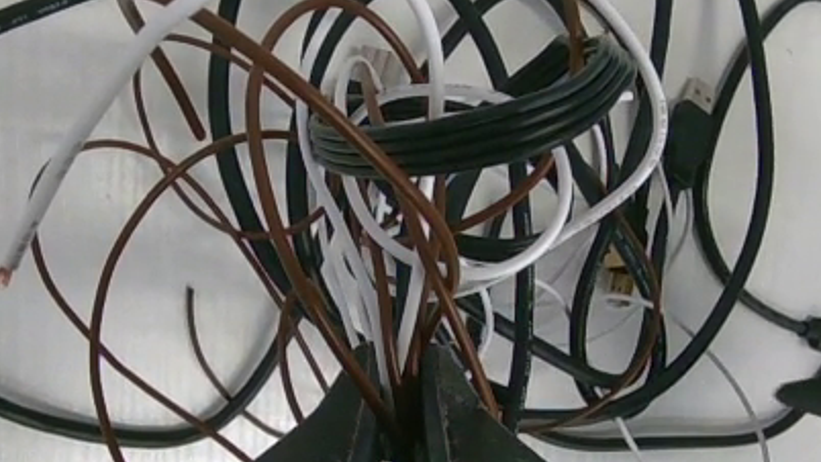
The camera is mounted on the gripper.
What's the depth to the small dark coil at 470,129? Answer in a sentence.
It's 12.2 centimeters away.
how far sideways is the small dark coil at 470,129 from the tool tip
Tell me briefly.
Best guess: 1.5 centimeters right.
